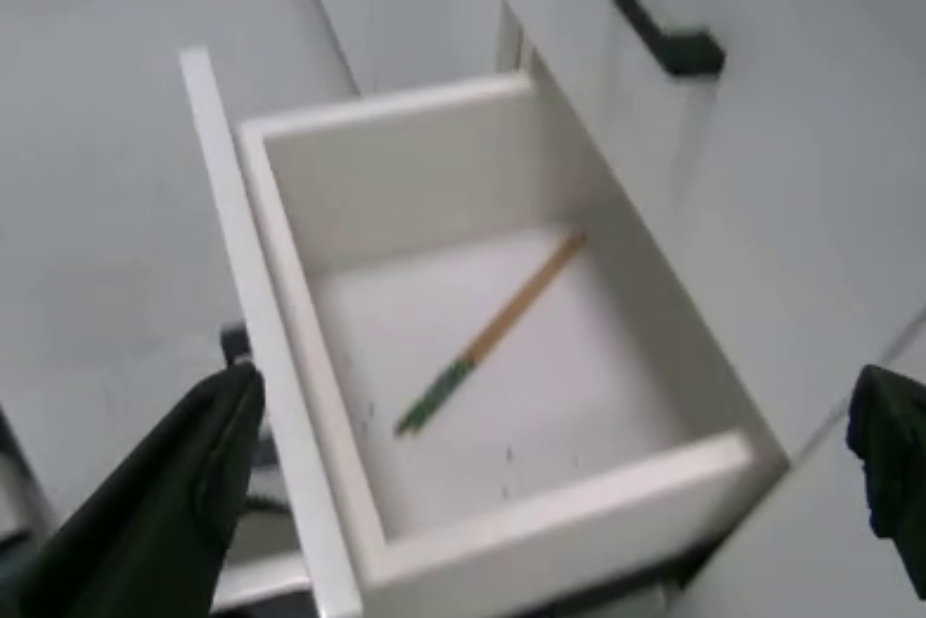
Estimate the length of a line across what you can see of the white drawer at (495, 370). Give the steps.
Real size ≈ 34.0 cm
Endpoints: (401, 96), (571, 591)
Apparent size = √((571 - 401)² + (591 - 96)²) = 523 px
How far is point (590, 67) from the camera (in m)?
0.420
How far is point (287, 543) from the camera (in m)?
0.648
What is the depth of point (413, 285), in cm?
59.7
